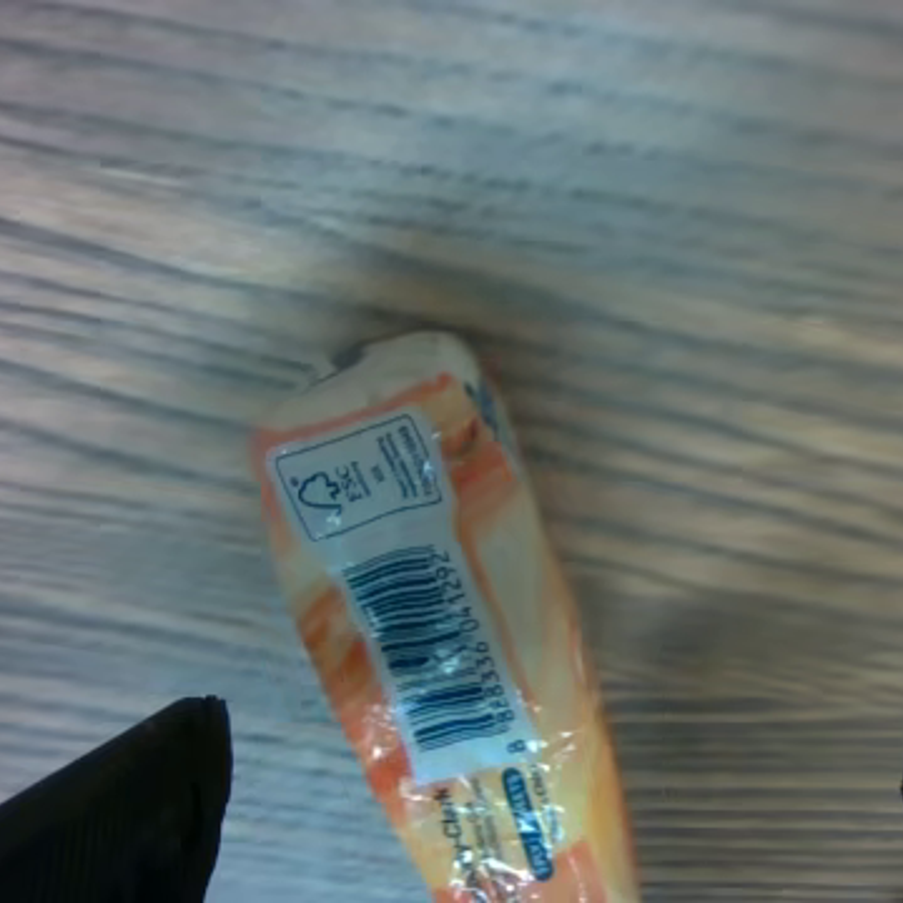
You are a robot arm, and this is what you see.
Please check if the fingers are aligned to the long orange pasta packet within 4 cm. yes
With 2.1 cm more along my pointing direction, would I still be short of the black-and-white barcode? no
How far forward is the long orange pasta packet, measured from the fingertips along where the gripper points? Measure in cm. Looking down the gripper's axis, the fingertips are behind the long orange pasta packet by 1.6 cm.
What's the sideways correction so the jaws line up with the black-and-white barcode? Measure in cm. The lateral move that lines the hand up with the black-and-white barcode is 1.5 cm to the left.
